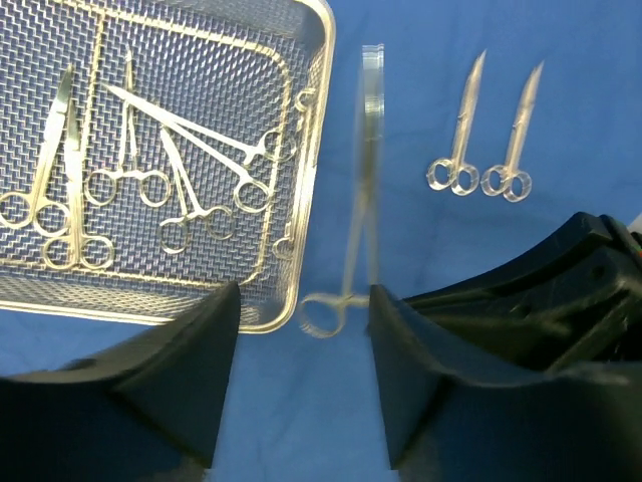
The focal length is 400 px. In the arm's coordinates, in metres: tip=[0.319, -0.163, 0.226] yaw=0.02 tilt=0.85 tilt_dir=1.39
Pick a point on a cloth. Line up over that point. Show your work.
Cloth: pixel (572, 60)
Spot straight below the gripper: (265, 250)
Gap right in the image ~ 0.312 m
Gap up in the image ~ 0.194 m
Image right, in the arm's axes = (cos(yaw), sin(yaw)) = (cos(0.02), sin(0.02)) = (1.000, 0.020)
Image up, in the arm's axes = (-sin(yaw), cos(yaw)) = (-0.020, 1.000)
Move = gap right * image right + gap up * image up = 0.312 * (1.000, 0.020) + 0.194 * (-0.020, 1.000) = (0.308, 0.200) m
New position = tip + move = (0.319, -0.163) + (0.308, 0.200) = (0.627, 0.037) m
Length of the move = sqrt(0.308**2 + 0.200**2) = 0.367 m
Lined up already (within 0.02 m)? 0.367 >= 0.02, so no
